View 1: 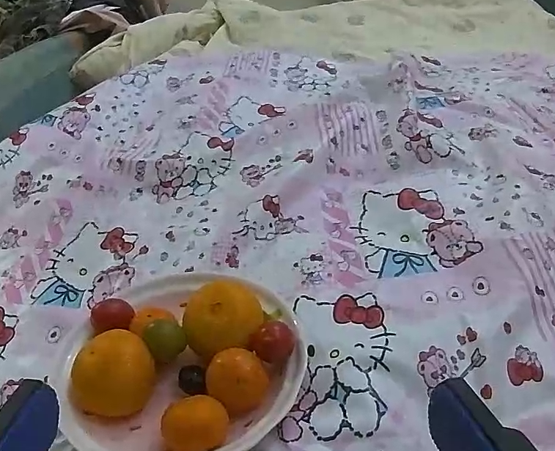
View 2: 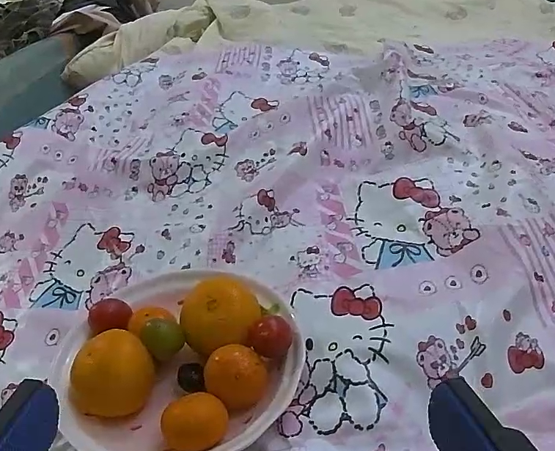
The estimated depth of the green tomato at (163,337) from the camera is 0.312 m.
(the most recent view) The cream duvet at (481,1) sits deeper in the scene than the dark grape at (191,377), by 0.712 m.
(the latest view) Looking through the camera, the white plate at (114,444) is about 0.272 m away.
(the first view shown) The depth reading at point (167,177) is 0.549 m.
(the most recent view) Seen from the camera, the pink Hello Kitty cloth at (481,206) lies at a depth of 0.393 m.
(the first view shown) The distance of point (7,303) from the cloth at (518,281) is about 0.463 m.
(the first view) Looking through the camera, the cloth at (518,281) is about 0.327 m away.
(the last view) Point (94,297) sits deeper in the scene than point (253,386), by 0.114 m.
